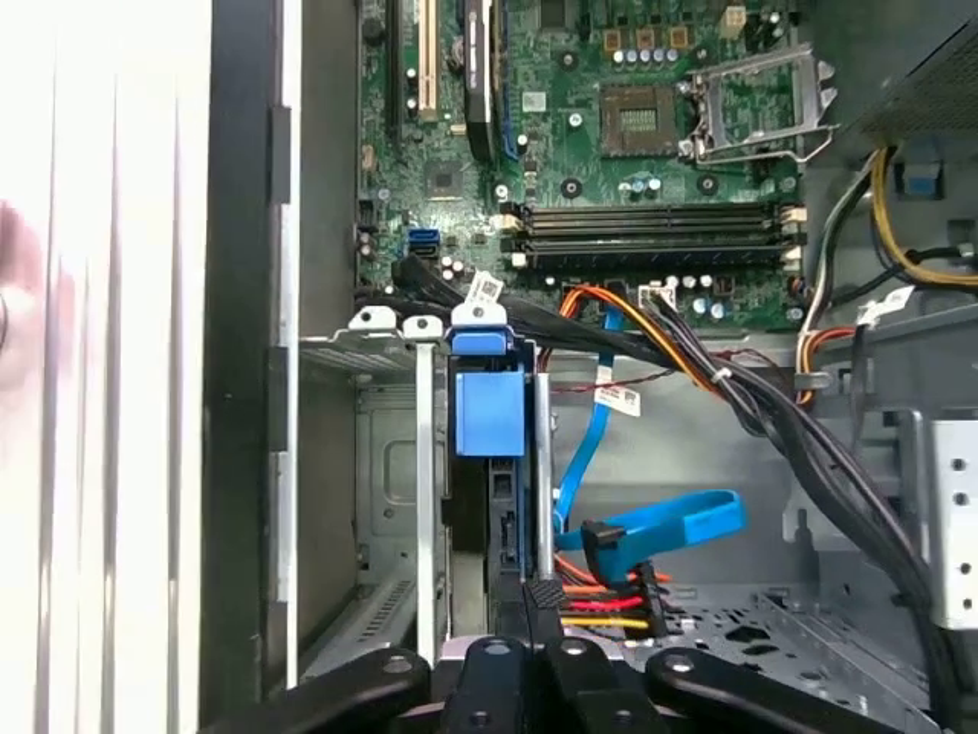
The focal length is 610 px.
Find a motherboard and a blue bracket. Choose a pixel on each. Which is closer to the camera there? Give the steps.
Motherboard: at (555, 146), depth ≈ 34.0 cm
Blue bracket: at (616, 543), depth ≈ 19.7 cm
Depths: 19.7 < 34.0
Answer: blue bracket
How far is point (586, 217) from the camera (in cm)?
32.9
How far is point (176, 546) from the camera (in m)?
0.351
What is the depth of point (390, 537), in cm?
34.2
